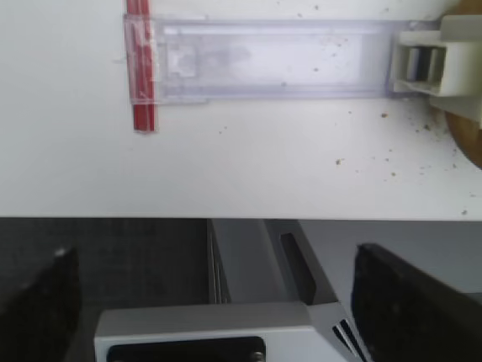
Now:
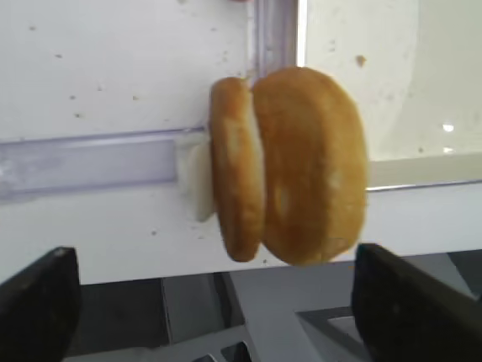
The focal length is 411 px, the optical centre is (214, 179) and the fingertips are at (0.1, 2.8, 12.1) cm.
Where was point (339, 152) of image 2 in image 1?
out of view
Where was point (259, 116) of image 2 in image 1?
out of view
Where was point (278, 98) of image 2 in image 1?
out of view
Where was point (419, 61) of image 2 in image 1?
out of view
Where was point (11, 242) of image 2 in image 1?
[171, 156]
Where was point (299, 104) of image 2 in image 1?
out of view
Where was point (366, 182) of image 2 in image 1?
out of view
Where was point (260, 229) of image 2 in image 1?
out of view
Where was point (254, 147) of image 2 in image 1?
out of view
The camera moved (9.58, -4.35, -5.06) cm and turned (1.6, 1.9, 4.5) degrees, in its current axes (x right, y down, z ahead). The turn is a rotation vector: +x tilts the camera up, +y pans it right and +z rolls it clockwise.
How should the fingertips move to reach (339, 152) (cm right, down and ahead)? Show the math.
Same point in image 1: out of view, so can't triangulate
Depth by eye ~ 15.8 cm
Right of the camera = (x - centre x) * depth / focal length = (339 - 214) * 15.8 / 411 = 4.8 cm
Down from the camera = (y - centre y) * depth / focal length = (152 - 179) * 15.8 / 411 = -1.0 cm
Offset = (right, down, depth) - fingertips = (4.8, -1.0, 15.8) - (0.1, 2.8, 12.1) = (4.7, -3.8, 3.7) cm
Between the fingers? no
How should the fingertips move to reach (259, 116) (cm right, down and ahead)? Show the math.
Same point in image 1: out of view, so can't triangulate
Depth by eye ~ 19.4 cm
Right of the camera = (x - centre x) * depth / focal length = (259 - 214) * 19.4 / 411 = 2.1 cm
Down from the camera = (y - centre y) * depth / focal length = (116 - 179) * 19.4 / 411 = -3.0 cm
Offset = (right, down, depth) - fingertips = (2.1, -3.0, 19.4) - (0.1, 2.8, 12.1) = (2.0, -5.8, 7.3) cm
Between the fingers? no
